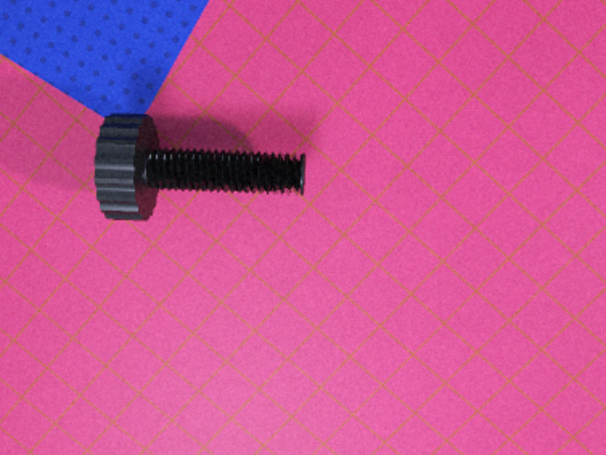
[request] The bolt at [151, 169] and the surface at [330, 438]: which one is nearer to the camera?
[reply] the bolt at [151, 169]
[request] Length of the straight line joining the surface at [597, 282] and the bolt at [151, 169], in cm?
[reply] 21.7 centimeters
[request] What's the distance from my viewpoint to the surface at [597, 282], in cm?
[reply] 34.6 centimeters
